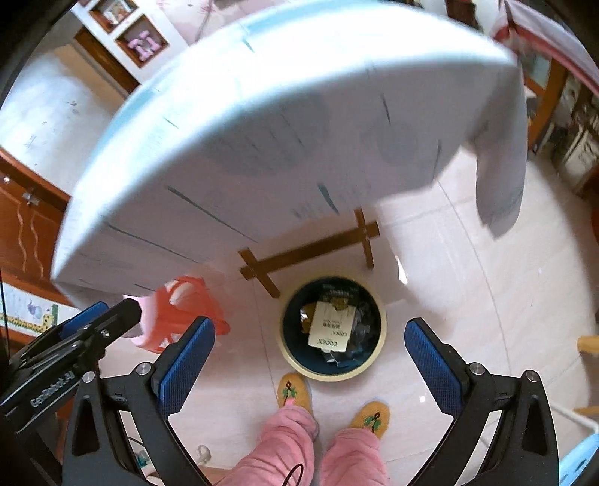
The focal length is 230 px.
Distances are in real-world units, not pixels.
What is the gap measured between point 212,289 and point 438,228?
959 mm

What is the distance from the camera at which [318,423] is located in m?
0.644

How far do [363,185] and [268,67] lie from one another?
0.438 feet

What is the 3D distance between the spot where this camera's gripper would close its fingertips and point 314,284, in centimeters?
43.7

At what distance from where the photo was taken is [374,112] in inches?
5.06

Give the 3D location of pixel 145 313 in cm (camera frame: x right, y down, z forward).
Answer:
(-54.0, 19.1, 60.7)

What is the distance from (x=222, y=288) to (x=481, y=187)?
3.163ft

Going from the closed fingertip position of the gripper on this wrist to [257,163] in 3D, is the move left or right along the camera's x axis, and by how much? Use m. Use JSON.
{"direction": "left", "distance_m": 0.038}

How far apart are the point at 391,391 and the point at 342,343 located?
1.040ft

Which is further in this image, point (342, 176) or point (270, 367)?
point (270, 367)

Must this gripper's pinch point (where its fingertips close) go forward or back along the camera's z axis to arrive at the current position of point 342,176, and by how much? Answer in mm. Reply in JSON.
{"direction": "forward", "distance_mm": 58}

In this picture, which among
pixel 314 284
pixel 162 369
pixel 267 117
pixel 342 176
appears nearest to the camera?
pixel 162 369

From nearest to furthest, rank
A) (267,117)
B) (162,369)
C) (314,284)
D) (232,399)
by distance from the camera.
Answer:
1. (162,369)
2. (267,117)
3. (314,284)
4. (232,399)

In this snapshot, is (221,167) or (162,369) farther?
(221,167)

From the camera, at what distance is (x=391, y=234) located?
0.776m

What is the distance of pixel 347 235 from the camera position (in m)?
0.656

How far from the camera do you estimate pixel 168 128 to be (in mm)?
132

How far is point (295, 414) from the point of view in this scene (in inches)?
22.67

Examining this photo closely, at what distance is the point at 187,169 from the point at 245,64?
0.092 m

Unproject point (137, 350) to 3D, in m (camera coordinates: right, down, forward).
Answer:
(-1.023, 0.562, 1.013)

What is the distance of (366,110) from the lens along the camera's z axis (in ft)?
0.415

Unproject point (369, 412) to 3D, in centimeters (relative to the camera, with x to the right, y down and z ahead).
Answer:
(19.1, 49.3, 58.8)

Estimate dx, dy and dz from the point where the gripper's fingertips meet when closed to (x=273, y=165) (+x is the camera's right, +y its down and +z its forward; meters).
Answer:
(-0.027, -0.104, 0.031)

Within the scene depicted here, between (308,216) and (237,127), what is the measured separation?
5.09 inches

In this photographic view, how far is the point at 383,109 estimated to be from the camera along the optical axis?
0.414 ft

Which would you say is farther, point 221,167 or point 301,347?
point 301,347

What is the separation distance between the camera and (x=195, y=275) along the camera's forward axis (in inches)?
40.06
